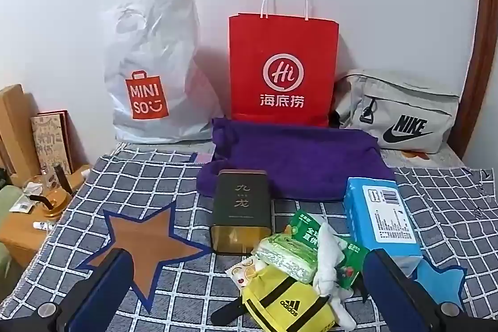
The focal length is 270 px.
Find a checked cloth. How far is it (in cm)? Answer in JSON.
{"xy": [173, 318], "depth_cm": 28.7}
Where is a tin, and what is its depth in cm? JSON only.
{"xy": [241, 209], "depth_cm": 35.8}
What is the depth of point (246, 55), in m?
0.534
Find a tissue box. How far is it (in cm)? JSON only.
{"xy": [383, 215], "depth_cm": 35.5}
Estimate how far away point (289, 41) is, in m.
0.509
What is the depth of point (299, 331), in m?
0.256
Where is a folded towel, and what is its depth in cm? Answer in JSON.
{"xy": [298, 157], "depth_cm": 56.4}
